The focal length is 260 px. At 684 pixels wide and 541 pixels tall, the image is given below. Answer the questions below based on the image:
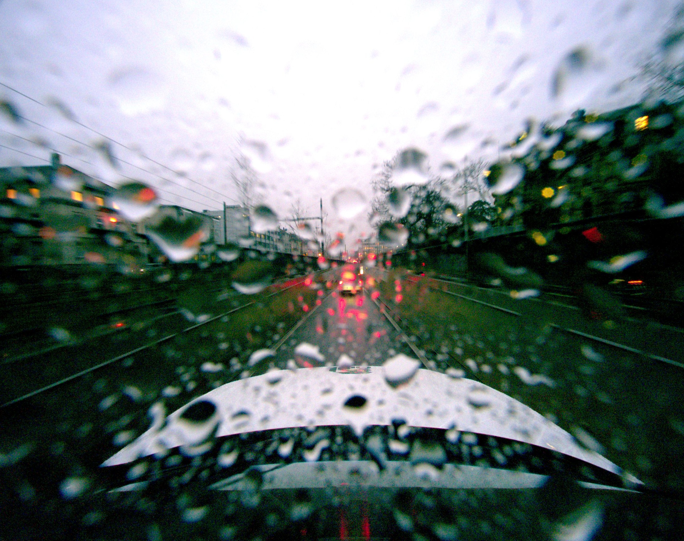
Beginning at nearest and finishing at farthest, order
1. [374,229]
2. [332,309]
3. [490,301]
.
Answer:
[490,301]
[332,309]
[374,229]

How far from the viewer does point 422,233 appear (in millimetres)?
45080

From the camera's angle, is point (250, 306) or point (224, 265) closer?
point (224, 265)

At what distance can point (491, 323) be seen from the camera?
4609mm

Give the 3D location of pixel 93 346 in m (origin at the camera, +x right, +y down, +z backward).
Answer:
(-2.26, 0.68, -2.28)

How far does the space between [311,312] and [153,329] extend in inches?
263

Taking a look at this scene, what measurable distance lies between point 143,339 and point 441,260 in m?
7.33

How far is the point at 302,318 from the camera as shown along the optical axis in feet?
27.3

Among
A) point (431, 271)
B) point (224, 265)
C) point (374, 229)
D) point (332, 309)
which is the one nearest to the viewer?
point (224, 265)

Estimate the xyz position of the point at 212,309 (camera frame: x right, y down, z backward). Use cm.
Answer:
(-224, 66, -425)

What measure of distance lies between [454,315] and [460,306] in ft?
1.49

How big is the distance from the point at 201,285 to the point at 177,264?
668mm

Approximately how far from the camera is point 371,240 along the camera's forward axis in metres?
59.0

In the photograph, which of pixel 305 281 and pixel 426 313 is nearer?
pixel 426 313

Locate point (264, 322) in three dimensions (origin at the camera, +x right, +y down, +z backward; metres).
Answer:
(-2.16, 1.38, -6.71)

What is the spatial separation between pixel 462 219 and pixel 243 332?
74.0 ft

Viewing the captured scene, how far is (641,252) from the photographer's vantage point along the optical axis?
6.24 m

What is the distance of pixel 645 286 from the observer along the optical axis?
20.4ft

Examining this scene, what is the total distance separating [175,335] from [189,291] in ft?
2.81

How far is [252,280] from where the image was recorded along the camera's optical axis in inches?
259

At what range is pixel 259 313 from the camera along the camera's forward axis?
6.38 metres

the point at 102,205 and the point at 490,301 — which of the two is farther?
the point at 102,205

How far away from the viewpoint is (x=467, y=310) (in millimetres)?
5573
